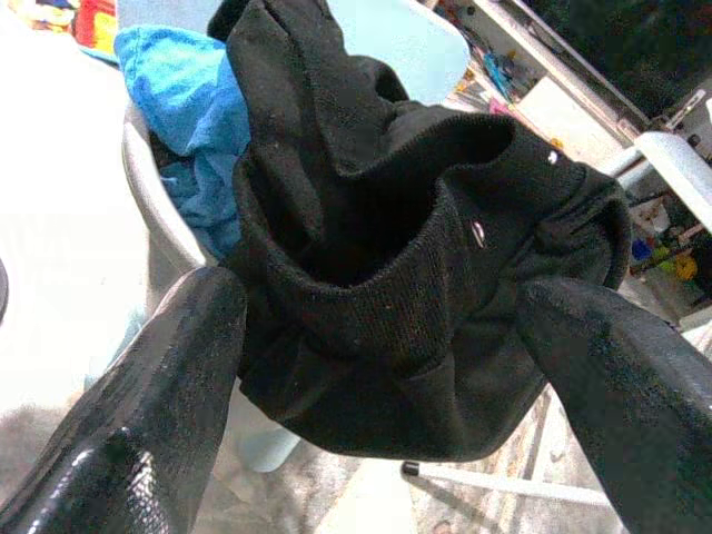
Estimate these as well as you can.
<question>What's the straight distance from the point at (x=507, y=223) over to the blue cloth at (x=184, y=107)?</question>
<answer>~20.5 centimeters</answer>
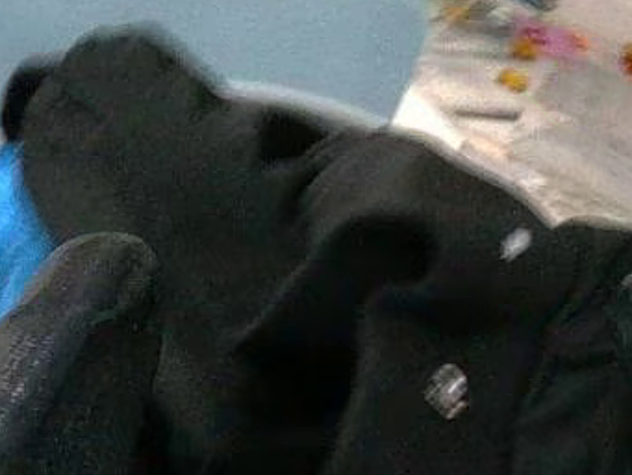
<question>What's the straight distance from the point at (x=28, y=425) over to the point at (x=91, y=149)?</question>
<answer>~22.0 centimeters</answer>
